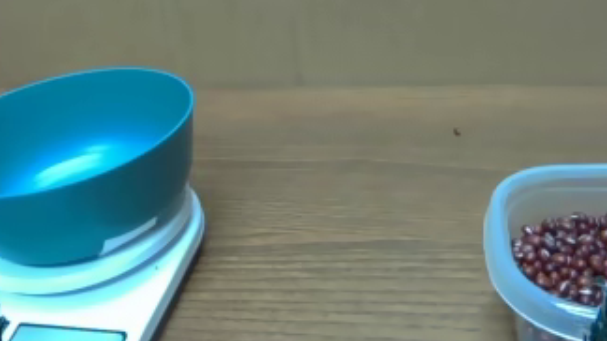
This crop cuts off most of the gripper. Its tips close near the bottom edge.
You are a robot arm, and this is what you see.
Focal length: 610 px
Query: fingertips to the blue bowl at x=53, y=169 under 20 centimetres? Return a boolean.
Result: False
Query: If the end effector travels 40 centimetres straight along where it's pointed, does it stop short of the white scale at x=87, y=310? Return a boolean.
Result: False
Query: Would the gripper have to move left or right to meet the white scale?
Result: Relative to the end effector, the white scale falls on the left.
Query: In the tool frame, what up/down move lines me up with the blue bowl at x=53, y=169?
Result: The up/down move of the end effector in its own frame that lines it up with the blue bowl at x=53, y=169 is 15.3 centimetres down.
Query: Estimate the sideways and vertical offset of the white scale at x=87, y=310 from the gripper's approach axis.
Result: The sideways and vertical offset from the gripper's axis to the white scale at x=87, y=310 is 11.9 centimetres left and 17.3 centimetres down.
